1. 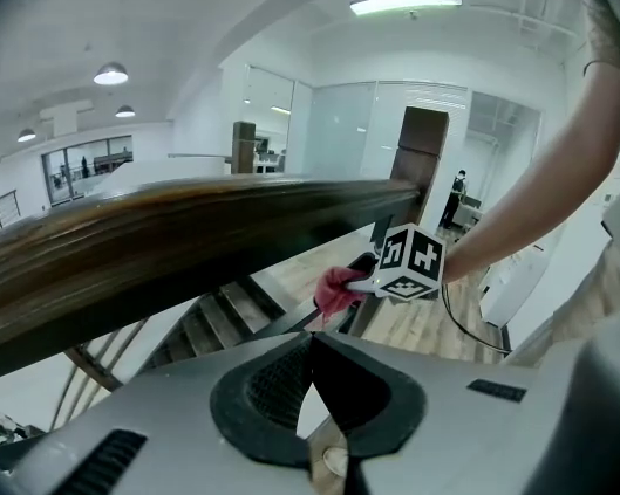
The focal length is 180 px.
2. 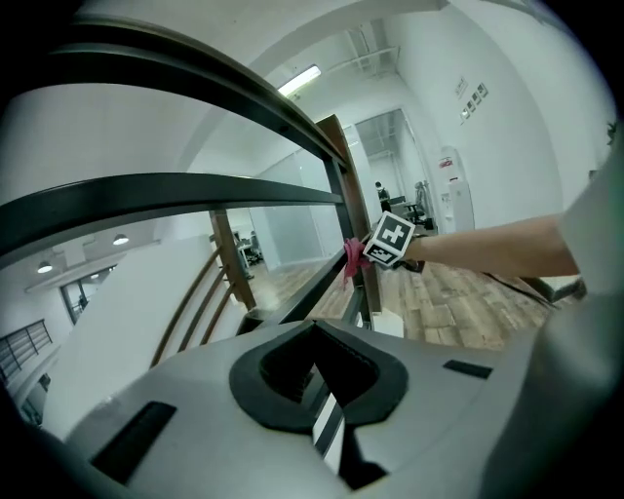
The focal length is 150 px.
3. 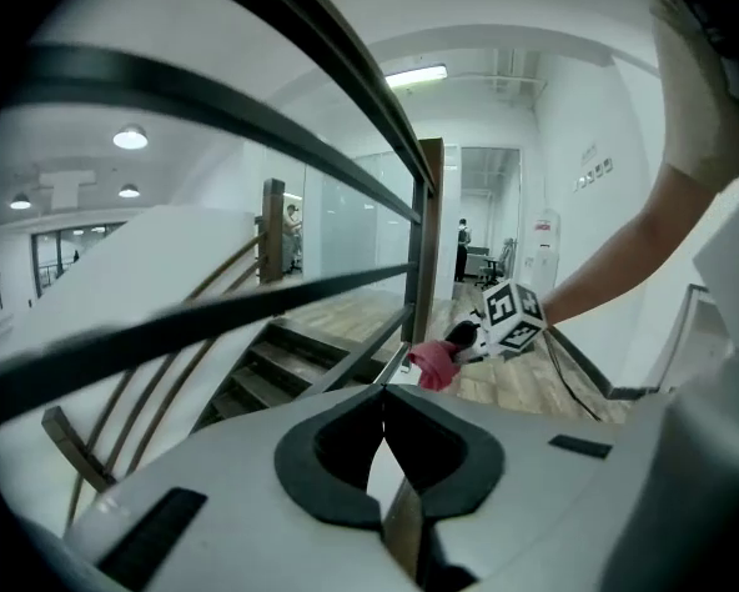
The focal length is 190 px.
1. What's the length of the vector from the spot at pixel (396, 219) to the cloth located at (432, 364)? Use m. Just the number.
3.0
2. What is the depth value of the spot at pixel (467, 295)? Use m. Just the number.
3.2
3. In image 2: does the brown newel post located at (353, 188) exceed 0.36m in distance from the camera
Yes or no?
yes
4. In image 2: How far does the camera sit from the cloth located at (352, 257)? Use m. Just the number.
0.4
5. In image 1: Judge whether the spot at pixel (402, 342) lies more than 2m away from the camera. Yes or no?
no
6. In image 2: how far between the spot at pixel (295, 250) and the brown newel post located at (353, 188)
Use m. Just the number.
2.9
